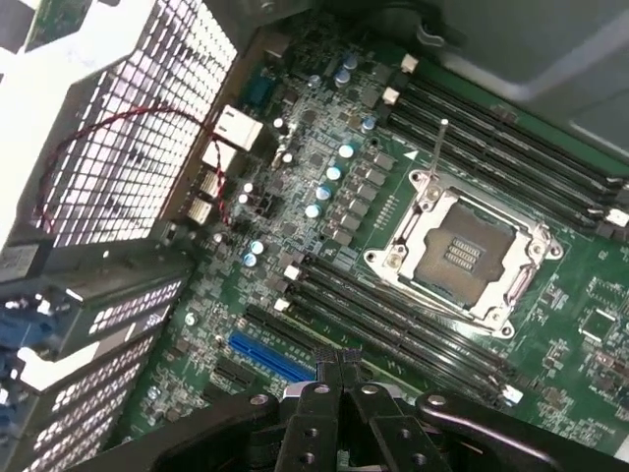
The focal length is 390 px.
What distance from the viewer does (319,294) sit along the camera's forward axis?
0.791 ft

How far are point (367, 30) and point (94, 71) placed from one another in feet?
0.58

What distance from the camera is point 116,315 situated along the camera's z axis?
17.4cm

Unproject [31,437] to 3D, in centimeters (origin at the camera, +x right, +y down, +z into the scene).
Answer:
(-11.6, 8.1, 15.8)

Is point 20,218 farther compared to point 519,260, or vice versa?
point 519,260

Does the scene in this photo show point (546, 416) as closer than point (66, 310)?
No

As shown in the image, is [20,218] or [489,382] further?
[489,382]

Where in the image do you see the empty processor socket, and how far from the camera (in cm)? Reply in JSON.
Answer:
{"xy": [467, 246], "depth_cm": 23.2}

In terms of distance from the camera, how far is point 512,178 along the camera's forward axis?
0.23 metres

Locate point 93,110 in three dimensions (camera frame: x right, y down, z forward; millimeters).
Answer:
(-73, -43, 128)

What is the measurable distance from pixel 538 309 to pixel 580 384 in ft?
0.17

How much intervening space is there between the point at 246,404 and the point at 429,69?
8.33 inches

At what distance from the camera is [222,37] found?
0.18 metres

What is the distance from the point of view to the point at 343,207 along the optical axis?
23.7 centimetres

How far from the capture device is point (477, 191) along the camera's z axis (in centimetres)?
22.9

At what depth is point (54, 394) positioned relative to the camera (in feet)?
0.52

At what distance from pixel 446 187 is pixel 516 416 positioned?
0.15 meters

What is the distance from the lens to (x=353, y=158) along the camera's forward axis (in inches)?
9.26
